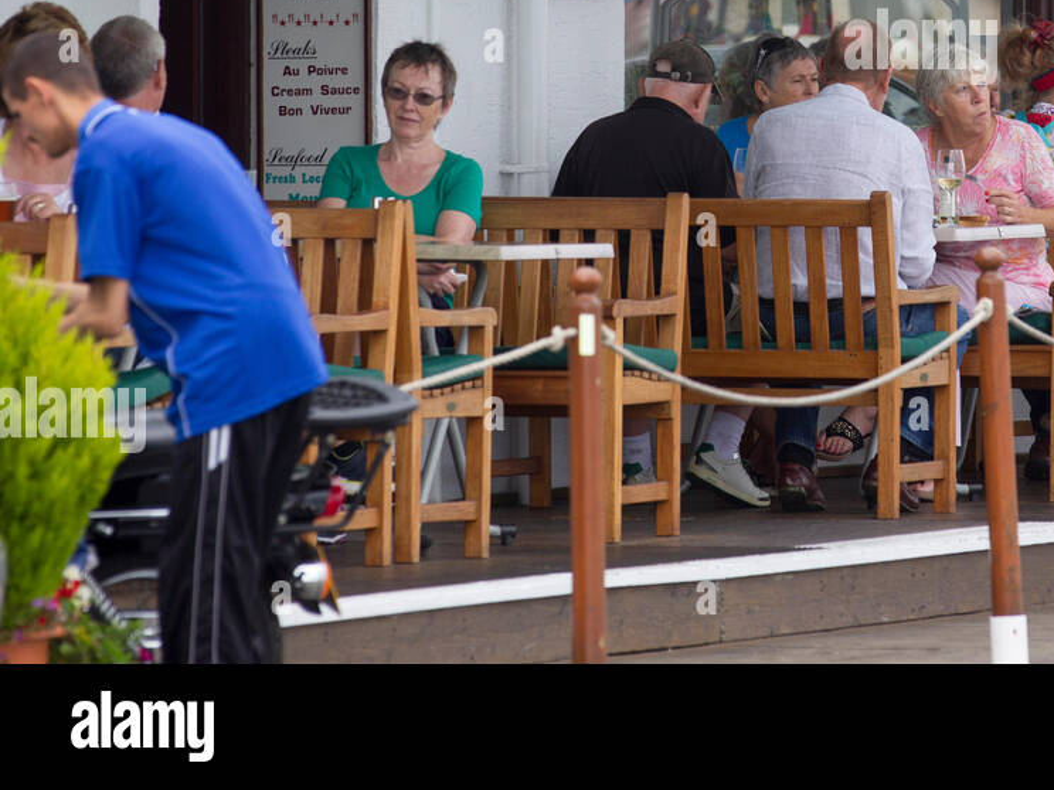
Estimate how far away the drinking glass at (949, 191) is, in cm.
1520.9
